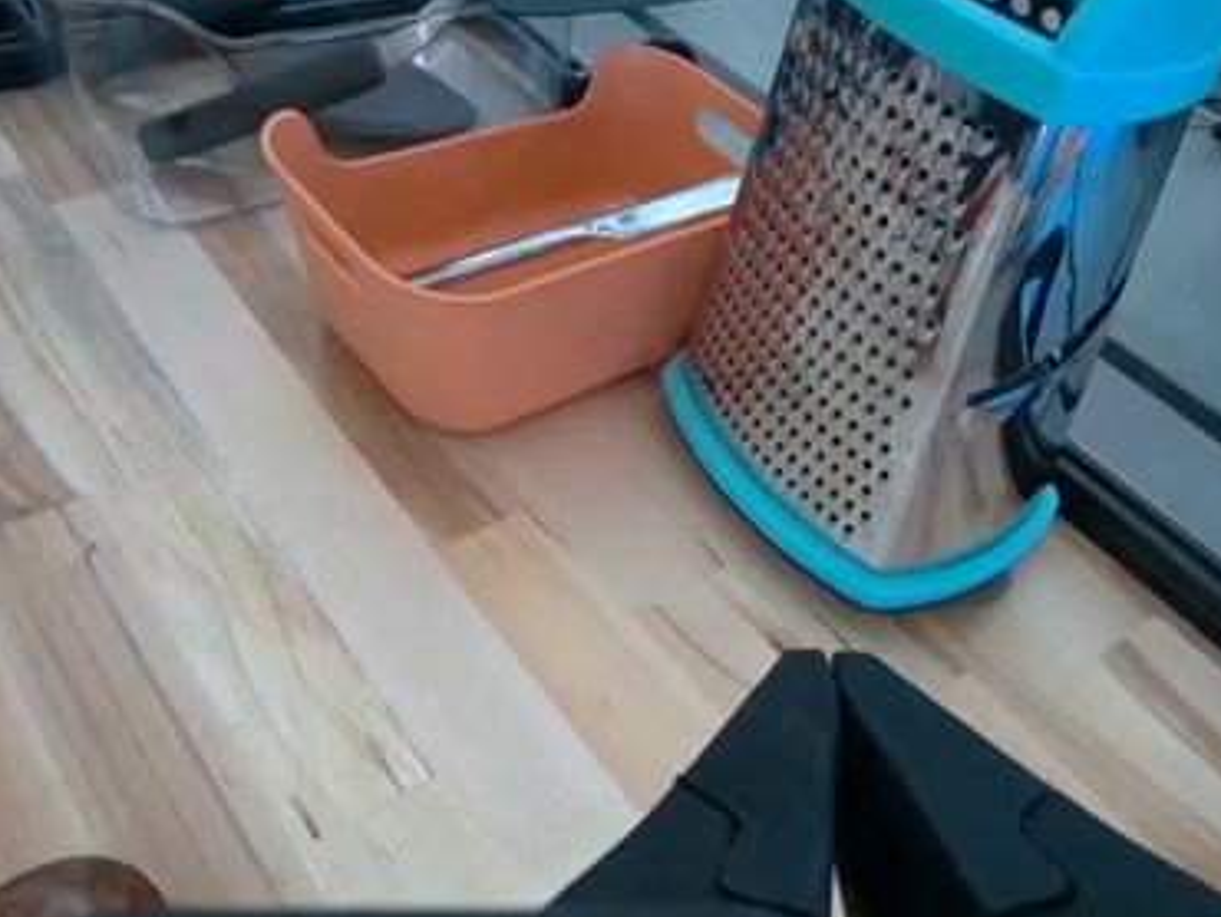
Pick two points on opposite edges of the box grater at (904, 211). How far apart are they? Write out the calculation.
Actual span ≈ 13.0 cm
Edges: (746, 161), (1123, 282)
Apparent span = √((1123 - 746)² + (282 - 161)²) = 396 px
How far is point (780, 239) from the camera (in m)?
0.364
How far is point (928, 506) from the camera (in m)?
0.369
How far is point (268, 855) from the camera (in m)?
0.304
